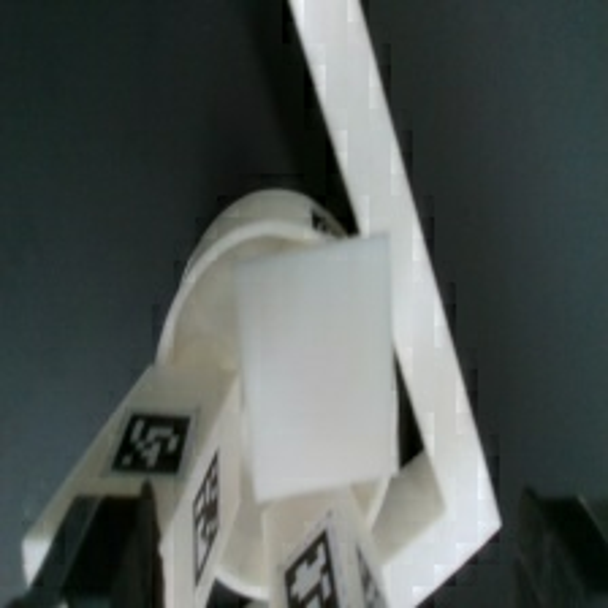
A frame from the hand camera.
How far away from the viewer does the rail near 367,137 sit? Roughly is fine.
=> 16 cm
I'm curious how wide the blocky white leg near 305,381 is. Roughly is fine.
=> 3 cm
